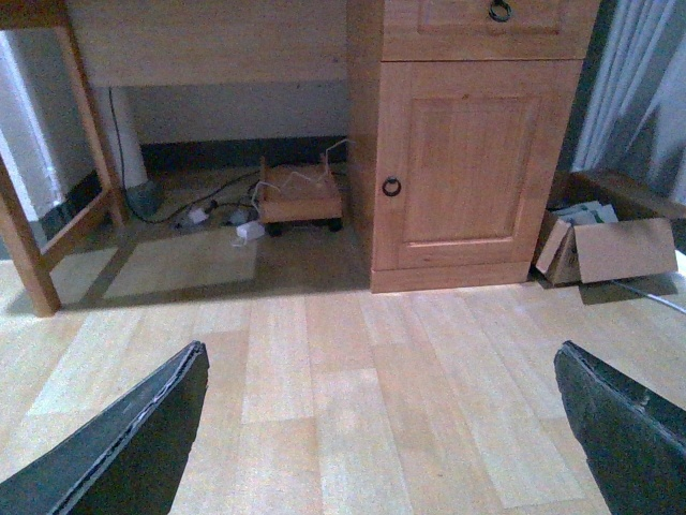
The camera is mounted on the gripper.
Input: From the camera, how far is the cabinet door seen at (473,160)? Give it in centimetres. Format: JSON
Output: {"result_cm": 92.6}
Input: From the viewpoint of this shot, is the spot at (480,235) under 50 cm away? Format: JSON
Output: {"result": false}
Input: Compute the norm of the vector from the spot at (480,235) to the cabinet door seen at (473,160). Give it in centimetres. Format: JSON
Output: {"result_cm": 18.9}
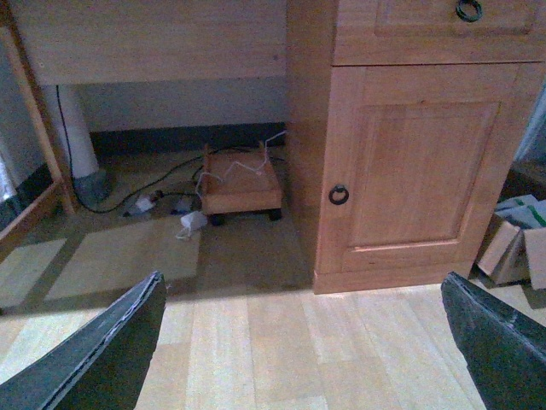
Input: From the camera, how far is the spot at (356,378)? Give it in centimetres. Format: JSON
Output: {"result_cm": 65.3}
Input: From the viewpoint of this shot, is the spot at (173,352) under 100 cm away? Format: JSON
Output: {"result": true}
Input: Compute the norm of the vector from the spot at (173,352) to the spot at (374,99). Give it in centimetres. Format: JSON
Output: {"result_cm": 64.1}
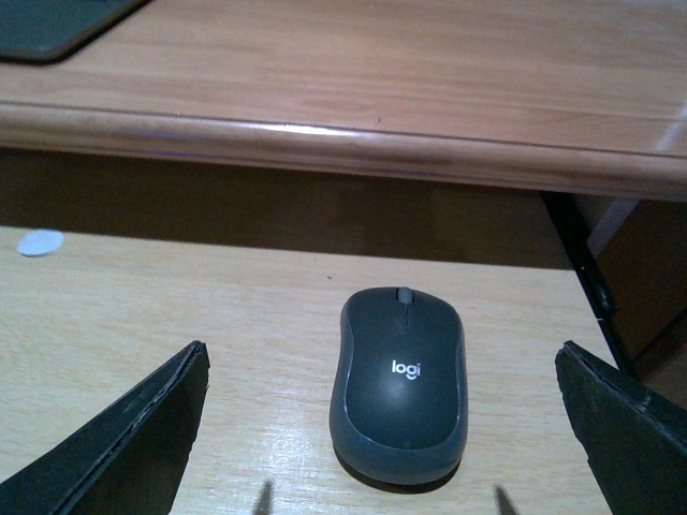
Input: From the camera, how far is the mouse seen at (399,387)? Give it in centimetres. Format: JSON
Output: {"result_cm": 16.6}
Input: From the viewpoint of this shot, is the spot at (59,111) under 30 cm away? Format: JSON
Output: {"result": true}
Input: Compute the norm of the vector from the pale wooden pull-out shelf seen at (160,311) to the small white disc seen at (41,245). Give it in centimetres. Format: JSON
Output: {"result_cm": 9.2}
